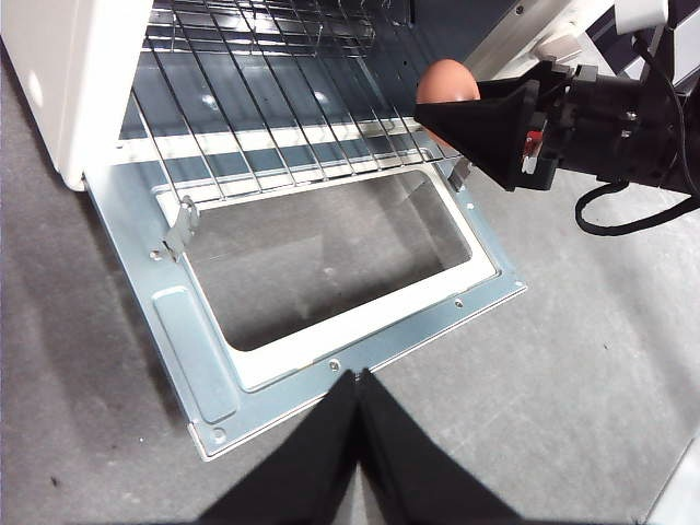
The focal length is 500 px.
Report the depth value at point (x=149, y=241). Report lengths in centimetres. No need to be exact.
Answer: roughly 26 centimetres
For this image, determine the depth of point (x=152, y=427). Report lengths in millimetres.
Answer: roughly 264 millimetres
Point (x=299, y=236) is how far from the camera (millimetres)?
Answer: roughly 370 millimetres
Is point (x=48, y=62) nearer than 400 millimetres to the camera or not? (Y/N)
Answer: Y
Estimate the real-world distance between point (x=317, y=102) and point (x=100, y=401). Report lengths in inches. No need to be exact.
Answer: roughly 11 inches
